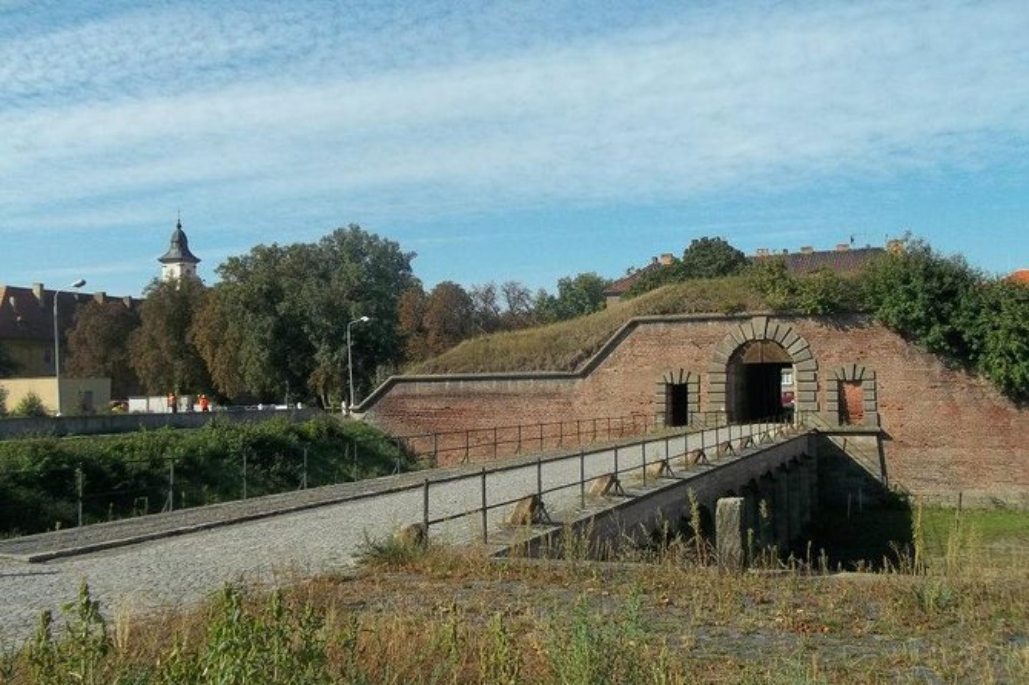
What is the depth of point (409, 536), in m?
10.539
